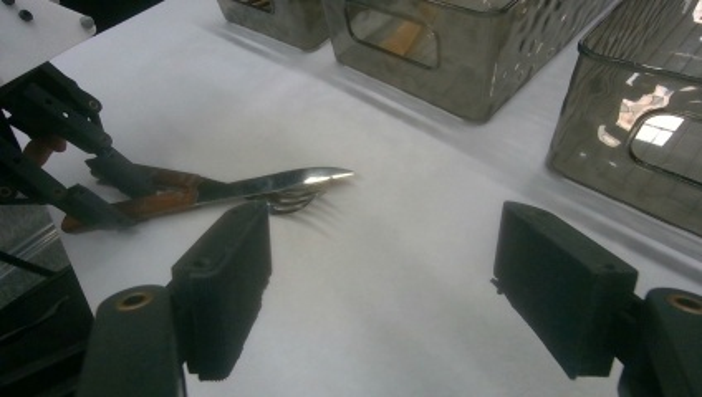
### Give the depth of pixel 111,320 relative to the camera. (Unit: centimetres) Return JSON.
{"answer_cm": 6.0}

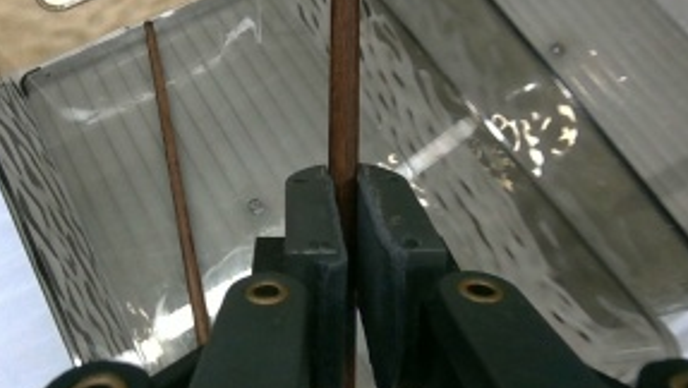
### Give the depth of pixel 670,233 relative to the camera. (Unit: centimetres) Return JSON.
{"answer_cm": 17.9}

